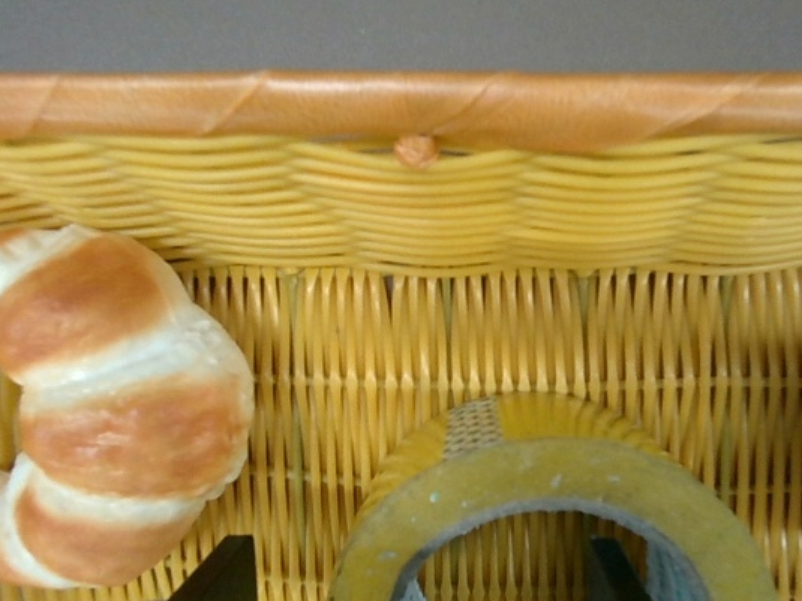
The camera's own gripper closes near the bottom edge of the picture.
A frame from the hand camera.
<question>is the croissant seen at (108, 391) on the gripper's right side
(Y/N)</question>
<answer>N</answer>
